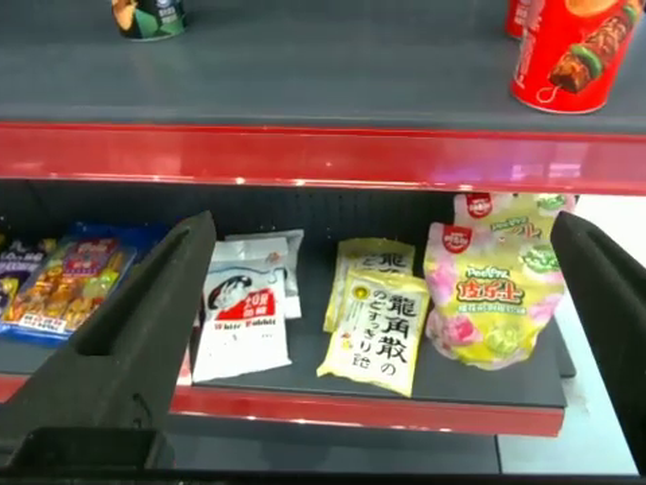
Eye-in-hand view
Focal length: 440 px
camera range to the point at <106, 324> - 8.7 cm.
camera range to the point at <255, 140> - 29.9 cm.
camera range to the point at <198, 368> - 62.9 cm.
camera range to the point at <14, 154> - 32.7 cm.
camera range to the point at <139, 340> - 8.4 cm.
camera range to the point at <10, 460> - 6.4 cm.
